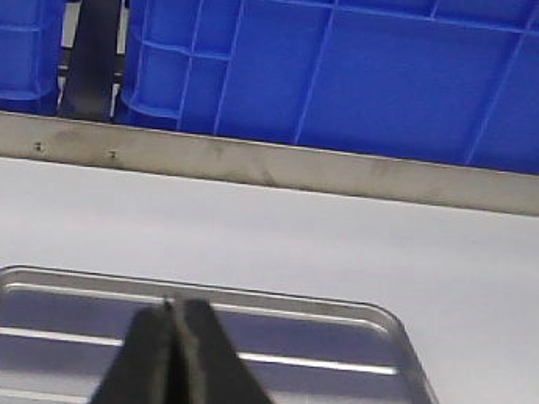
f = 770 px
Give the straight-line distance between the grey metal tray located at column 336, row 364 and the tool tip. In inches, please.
Roughly 12.6 inches
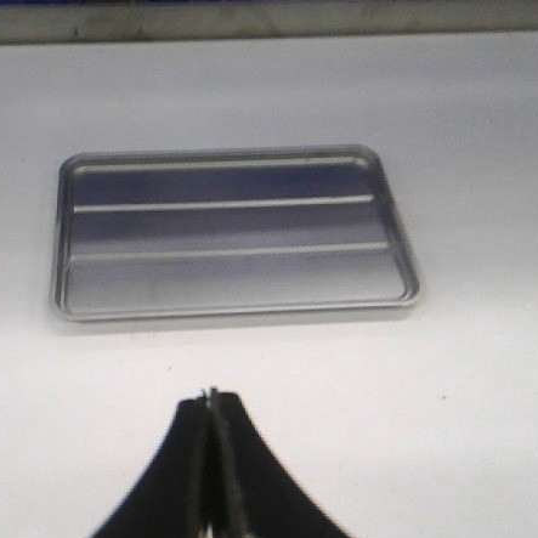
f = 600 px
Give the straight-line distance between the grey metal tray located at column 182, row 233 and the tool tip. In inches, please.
Roughly 11.8 inches
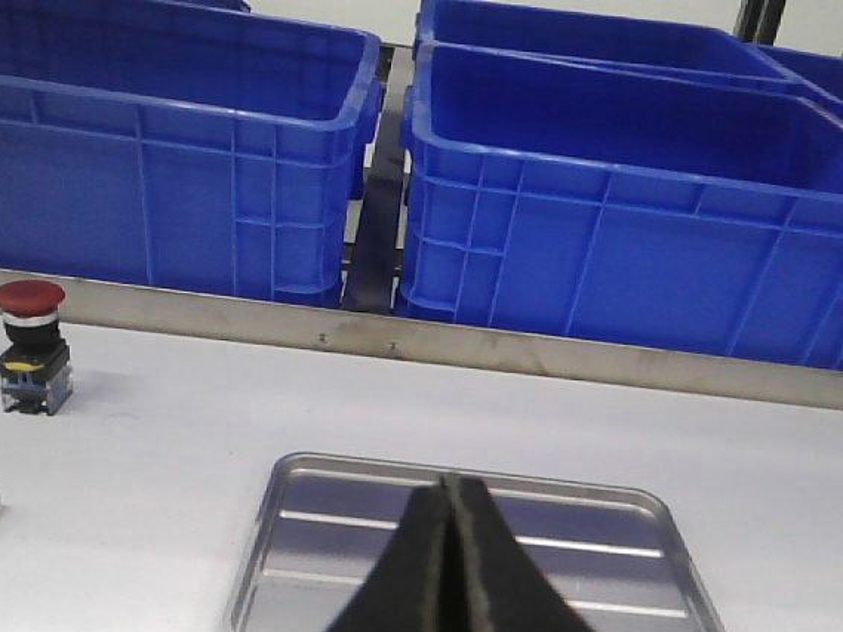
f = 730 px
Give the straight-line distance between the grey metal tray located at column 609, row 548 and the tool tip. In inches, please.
Roughly 12.7 inches
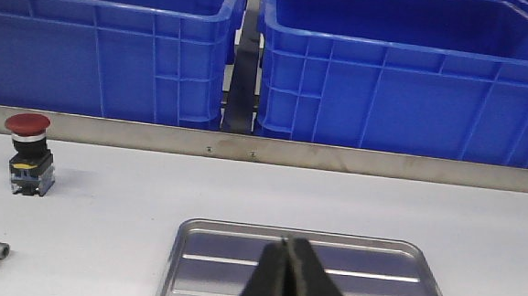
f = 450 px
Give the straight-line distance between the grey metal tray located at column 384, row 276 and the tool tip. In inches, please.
Roughly 12.7 inches
